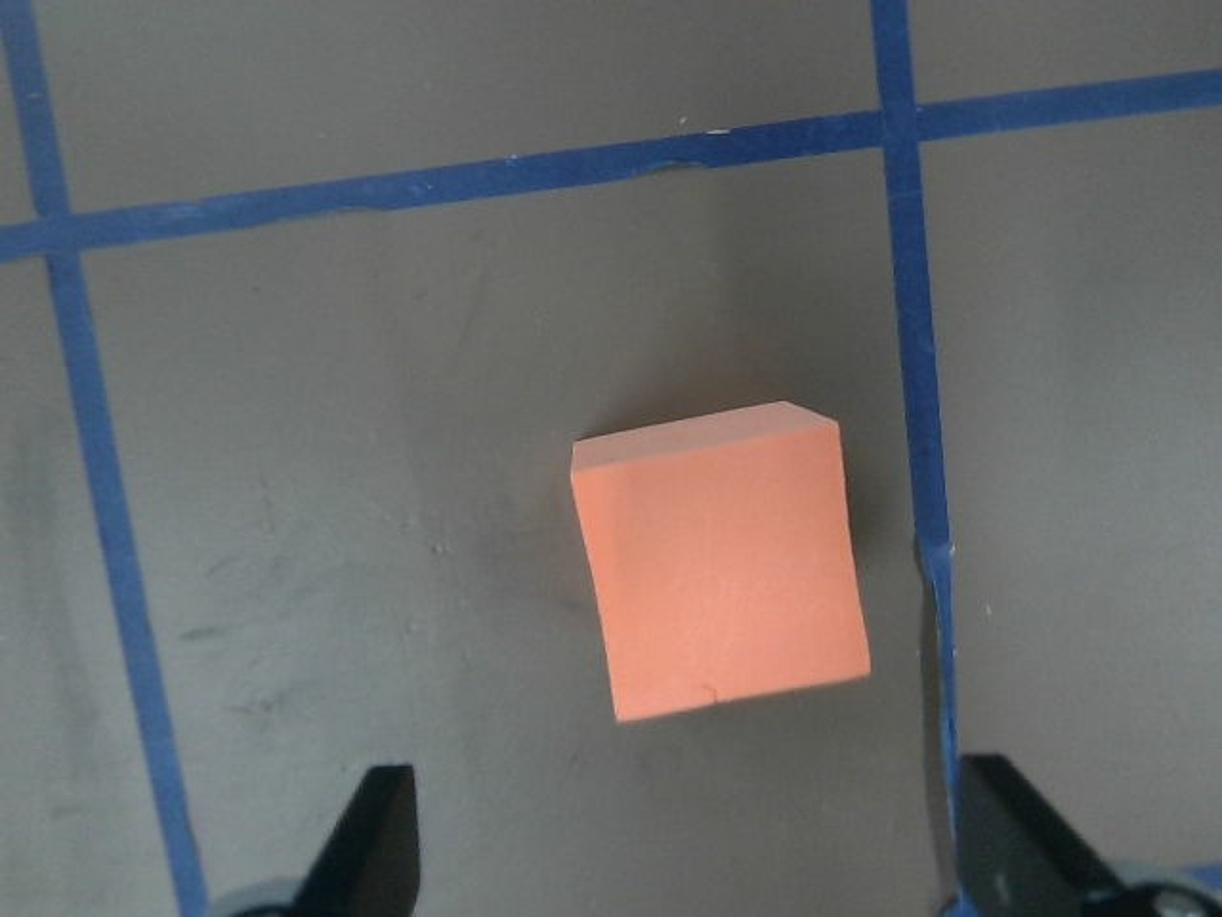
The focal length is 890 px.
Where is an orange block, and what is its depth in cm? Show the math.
Location: (722, 560)
Edge pixels: (593, 583), (850, 534)
Size in pixels = √((850 - 593)² + (583 - 534)²) = 262 px
True size ≈ 5.9 cm
Depth = focal length · true size / size in pixels = 890 · 5.9 / 262 = 20.0 cm
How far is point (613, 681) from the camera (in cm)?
20.8
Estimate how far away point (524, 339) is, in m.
0.249
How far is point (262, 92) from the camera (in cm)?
23.8
